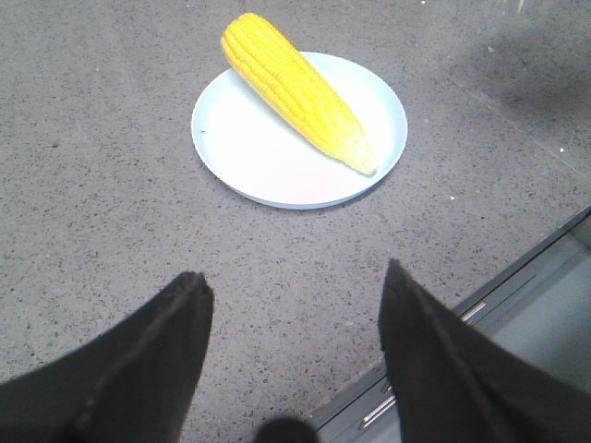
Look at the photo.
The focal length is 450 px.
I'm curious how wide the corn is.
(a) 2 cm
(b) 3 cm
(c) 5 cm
(c) 5 cm
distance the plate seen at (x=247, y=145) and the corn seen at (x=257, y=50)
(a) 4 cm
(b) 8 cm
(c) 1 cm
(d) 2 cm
(b) 8 cm
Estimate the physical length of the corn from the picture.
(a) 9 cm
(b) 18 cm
(b) 18 cm
